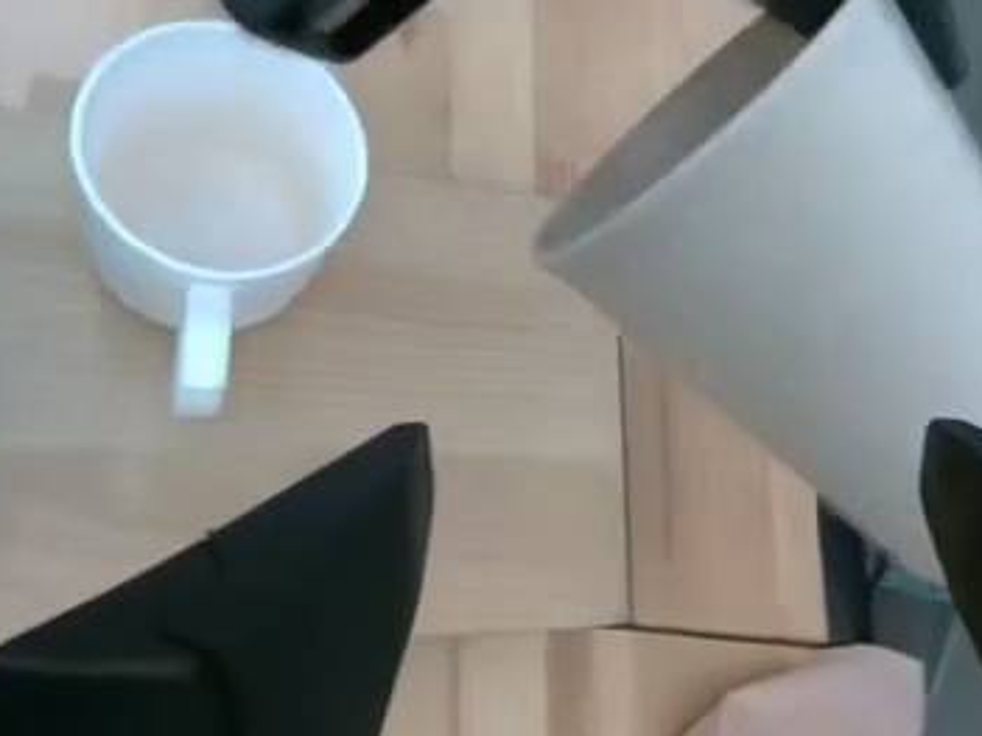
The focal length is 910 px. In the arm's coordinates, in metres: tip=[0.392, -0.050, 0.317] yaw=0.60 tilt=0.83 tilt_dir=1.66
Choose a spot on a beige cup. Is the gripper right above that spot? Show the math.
Beige cup: pixel (790, 233)
Spot straight below the gripper: (281, 587)
Gap right in the image ≈ 0.028 m
Gap up in the image ≈ 0.041 m
Image right, in the arm's axes = (cos(yaw), sin(yaw)) = (cos(0.60), sin(0.60)) = (0.825, 0.565)
Image up, in the arm's axes = (-sin(yaw), cos(yaw)) = (-0.565, 0.825)
Move = gap right × image right + gap up × image up = 0.028 × (0.825, 0.565) + 0.041 × (-0.565, 0.825) = (0.000, 0.050) m
Target = tip + move = (0.392, -0.050) + (0.000, 0.050) = (0.392, 0.000) m
Distance to move = √(0.000² + 0.050²) = 0.050 m
Lined up (within 0.02 m)? 0.050 ≥ 0.02, so no
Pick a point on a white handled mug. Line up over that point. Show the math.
White handled mug: pixel (216, 130)
Spot straight below the gripper: (281, 587)
Gap right in the image ≈ -0.051 m
Gap up in the image ≈ 0.134 m
Image right, in the arm's axes = (cos(yaw), sin(yaw)) = (cos(0.60), sin(0.60)) = (0.825, 0.565)
Image up, in the arm's axes = (-sin(yaw), cos(yaw)) = (-0.565, 0.825)
Move = gap right × image right + gap up × image up = -0.051 × (0.825, 0.565) + 0.134 × (-0.565, 0.825) = (-0.118, 0.082) m
Target = tip + move = (0.392, -0.050) + (-0.118, 0.082) = (0.274, 0.032) m
Distance to move = √((-0.118)² + 0.082²) = 0.144 m
Lined up already (within 0.02 m)? 0.144 ≥ 0.02, so no
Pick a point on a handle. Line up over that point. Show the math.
Handle: pixel (205, 340)
Spot straight below the gripper: (281, 587)
Gap right in the image ≈ -0.044 m
Gap up in the image ≈ 0.067 m
Image right, in the arm's axes = (cos(yaw), sin(yaw)) = (cos(0.60), sin(0.60)) = (0.825, 0.565)
Image up, in the arm's axes = (-sin(yaw), cos(yaw)) = (-0.565, 0.825)
Move = gap right × image right + gap up × image up = -0.044 × (0.825, 0.565) + 0.067 × (-0.565, 0.825) = (-0.074, 0.030) m
Target = tip + move = (0.392, -0.050) + (-0.074, 0.030) = (0.318, -0.020) m
Distance to move = √((-0.074)² + 0.030²) = 0.080 m
Lined up already (within 0.02 m)? 0.080 ≥ 0.02, so no
